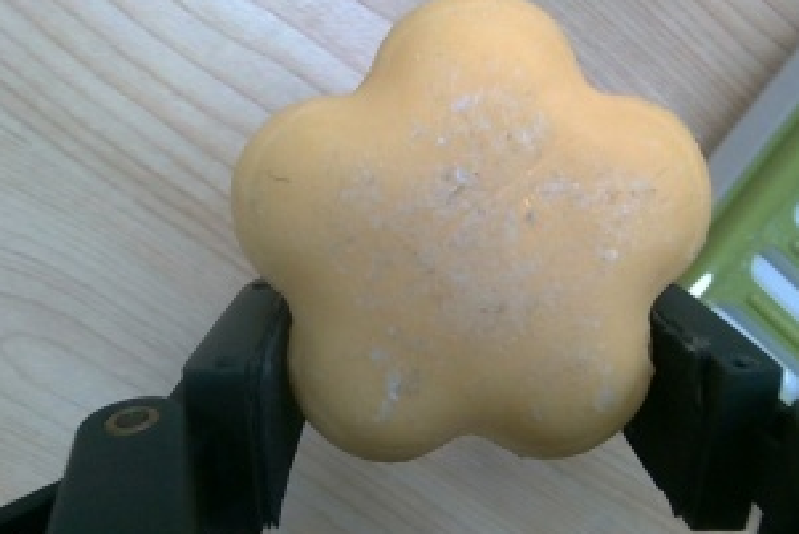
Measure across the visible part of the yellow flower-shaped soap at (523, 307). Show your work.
Real size ≈ 5.5 cm
Edges: (358, 88), (617, 432)
Apparent size = √((617 − 358)² + (432 − 88)²) = 431 px
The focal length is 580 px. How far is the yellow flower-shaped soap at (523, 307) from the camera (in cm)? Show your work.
Depth = focal length × real size ÷ apparent size = 580 × 5.5 ÷ 431 = 7.4 cm
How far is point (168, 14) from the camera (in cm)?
13.3
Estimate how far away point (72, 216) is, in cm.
13.6
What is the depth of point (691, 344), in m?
0.074
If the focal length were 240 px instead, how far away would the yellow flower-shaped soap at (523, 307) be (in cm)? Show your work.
Depth = focal length × real size ÷ apparent size = 240 × 5.5 ÷ 431 = 3.1 cm
